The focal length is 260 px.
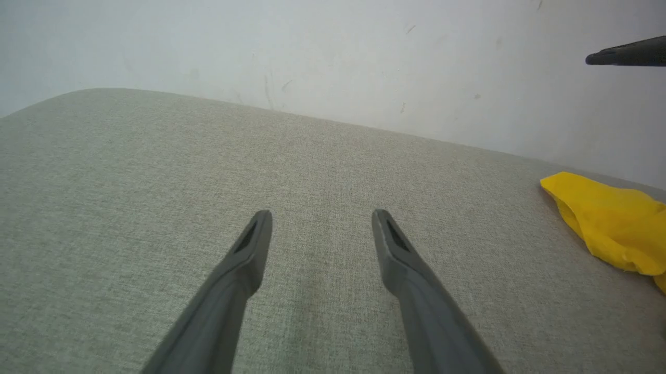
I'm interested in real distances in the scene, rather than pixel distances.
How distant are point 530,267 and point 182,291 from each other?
238 mm

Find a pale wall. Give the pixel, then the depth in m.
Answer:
(312, 52), 0.454 m

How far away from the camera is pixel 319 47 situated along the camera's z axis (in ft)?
1.462

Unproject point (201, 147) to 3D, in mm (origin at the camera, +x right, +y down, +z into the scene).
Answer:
(-129, -32, 254)

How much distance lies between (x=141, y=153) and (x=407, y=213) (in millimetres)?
246

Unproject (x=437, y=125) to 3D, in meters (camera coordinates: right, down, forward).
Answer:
(0.211, -0.107, 0.510)

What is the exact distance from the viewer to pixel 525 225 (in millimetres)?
228

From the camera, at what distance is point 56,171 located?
202 mm

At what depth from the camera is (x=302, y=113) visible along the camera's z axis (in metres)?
0.526

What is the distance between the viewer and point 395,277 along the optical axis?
3.15 inches

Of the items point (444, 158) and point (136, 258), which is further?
point (444, 158)

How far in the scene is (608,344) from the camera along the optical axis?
0.491 feet

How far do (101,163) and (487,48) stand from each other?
542mm

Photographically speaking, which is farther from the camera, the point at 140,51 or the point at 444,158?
the point at 140,51

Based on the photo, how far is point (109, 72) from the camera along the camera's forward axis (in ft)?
1.673

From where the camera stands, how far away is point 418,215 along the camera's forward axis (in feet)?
0.703

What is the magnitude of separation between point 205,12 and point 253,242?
1.638 feet

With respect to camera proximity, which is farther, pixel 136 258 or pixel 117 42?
pixel 117 42
